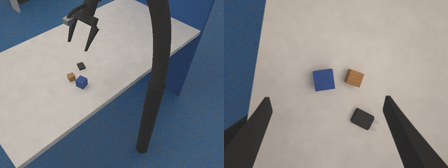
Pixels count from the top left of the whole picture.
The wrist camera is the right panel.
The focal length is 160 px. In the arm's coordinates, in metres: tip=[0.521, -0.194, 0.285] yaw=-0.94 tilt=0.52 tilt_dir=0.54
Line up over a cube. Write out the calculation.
Cube: pixel (323, 79)
Going straight down, the gripper lands at: (322, 79)
Gap right in the picture ≈ 0.003 m
Gap up in the picture ≈ 0.000 m
Picture right, in the arm's axes = (cos(yaw), sin(yaw)) = (cos(-0.94), sin(-0.94)) = (0.590, -0.808)
Picture up, in the arm's axes = (-sin(yaw), cos(yaw)) = (0.808, 0.590)
Move = gap right · picture right + gap up · picture up = 0.003 · (0.590, -0.808) + 0.000 · (0.808, 0.590) = (0.002, -0.002) m
Target = tip + move = (0.521, -0.194) + (0.002, -0.002) = (0.523, -0.196) m
Distance to move = √(0.002² + (-0.002)²) = 0.003 m
Already lined up (within 0.02 m)? 0.003 < 0.02, so yes
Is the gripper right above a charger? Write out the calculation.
Charger: pixel (363, 119)
Going straight down, the gripper lands at: (322, 79)
Gap right in the picture ≈ 0.096 m
Gap up in the picture ≈ -0.095 m
Picture right, in the arm's axes = (cos(yaw), sin(yaw)) = (cos(-0.94), sin(-0.94)) = (0.590, -0.808)
Picture up, in the arm's axes = (-sin(yaw), cos(yaw)) = (0.808, 0.590)
Move = gap right · picture right + gap up · picture up = 0.096 · (0.590, -0.808) + (-0.095) · (0.808, 0.590) = (-0.020, -0.134) m
Target = tip + move = (0.521, -0.194) + (-0.020, -0.134) = (0.501, -0.328) m
Distance to move = √((-0.020)² + (-0.134)²) = 0.135 m
Lined up (within 0.02 m)? 0.135 ≥ 0.02, so no
